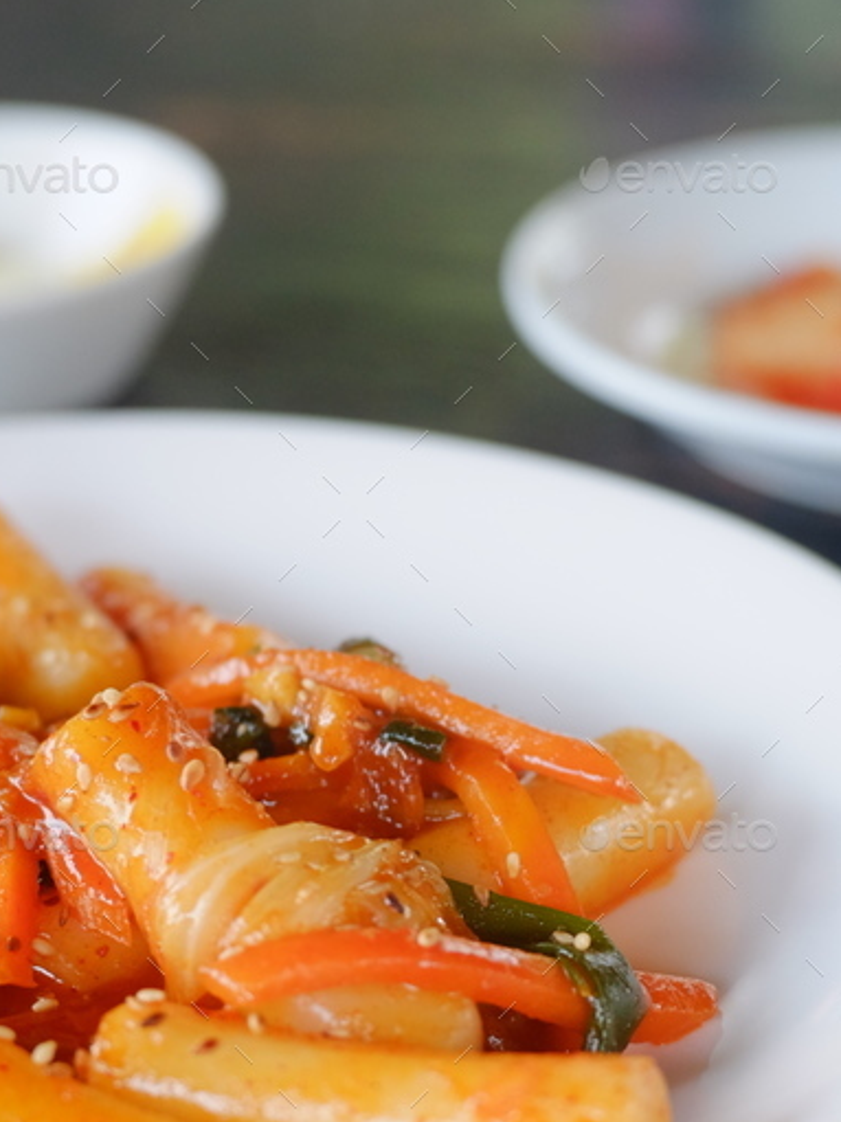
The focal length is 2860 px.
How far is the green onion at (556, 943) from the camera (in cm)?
37.5
